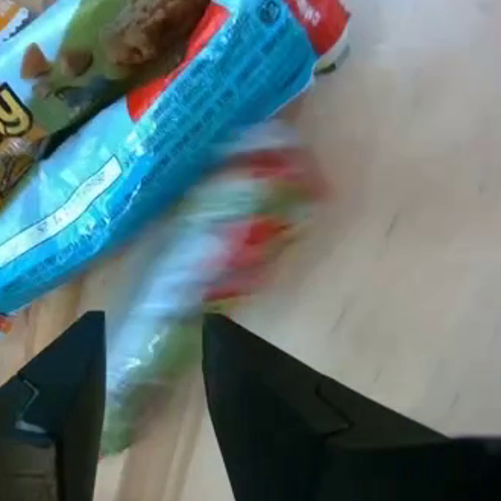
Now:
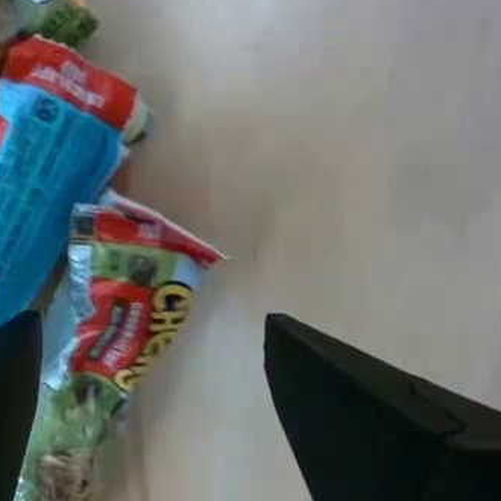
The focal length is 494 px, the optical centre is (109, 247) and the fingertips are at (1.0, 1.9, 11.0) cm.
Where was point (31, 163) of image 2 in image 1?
[235, 62]
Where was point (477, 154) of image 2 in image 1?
out of view
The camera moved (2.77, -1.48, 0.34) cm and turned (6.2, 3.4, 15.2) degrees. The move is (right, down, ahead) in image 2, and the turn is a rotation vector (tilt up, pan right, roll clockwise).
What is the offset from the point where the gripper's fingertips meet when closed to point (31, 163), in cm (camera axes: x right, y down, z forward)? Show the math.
In image 1: (235, 62)
Lens distortion: small
Corrected for the turn = (235, 62) rotated by (-6.2, -3.4, -15.2) degrees = (157, 101)
Disparity in x = 157 - 31 = 126 px
Pixels from centre = 157 - 109 = 48 px
Depth = (focal length × move right - pixels from centre × move ahead) / disparity = (494 × 2.77 - 48 × 0.34) / 126 = (1368.38 - 16.32) / 126 = 1352.06 / 126 = 10.7 cm
Right of the camera = (x - centre x) × depth / focal length = (31 - 109) × 10.7 / 494 = -1.7 cm
Down from the camera = (y - centre y) × depth / focal length = (163 - 247) × 10.7 / 494 = -1.8 cm
From the fingertips = (right, down, depth) - fingertips = (-1.7, -1.8, 10.7) - (1.0, 1.9, 11.0) = (-2.7, -3.7, -0.3) cm
Would the fingertips close on that exact spot? no
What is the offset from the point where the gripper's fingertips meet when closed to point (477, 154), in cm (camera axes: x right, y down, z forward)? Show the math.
In image 1: out of view, so can't triangulate
Depth ≈ 12.9 cm
Right of the camera ≈ 9.8 cm
Down from the camera ≈ -2.5 cm
From the fingertips = (right, down, depth) - fingertips = (9.8, -2.5, 12.9) - (1.0, 1.9, 11.0) = (8.8, -4.4, 1.9) cm
Would the fingertips close on that exact spot? no
